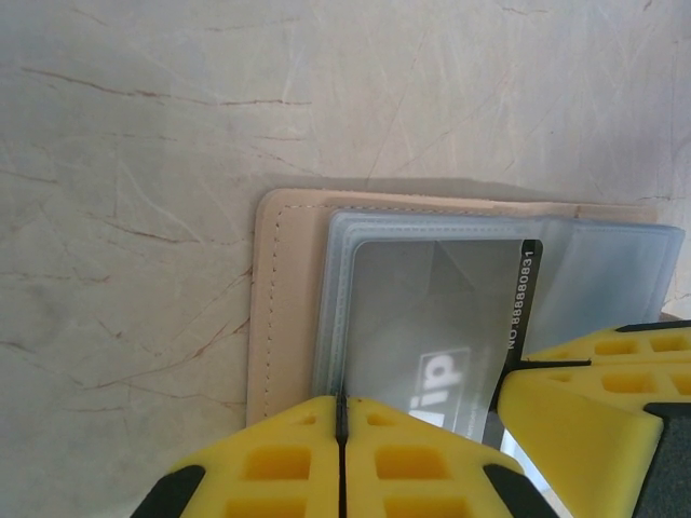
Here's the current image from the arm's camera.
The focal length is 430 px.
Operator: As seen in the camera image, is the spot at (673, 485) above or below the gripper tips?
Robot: Below
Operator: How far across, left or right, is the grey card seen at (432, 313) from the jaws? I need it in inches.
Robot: Right by 0.9 inches
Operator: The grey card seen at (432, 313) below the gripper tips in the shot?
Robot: No
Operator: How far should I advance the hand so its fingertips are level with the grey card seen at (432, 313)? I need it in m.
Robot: 0.019 metres
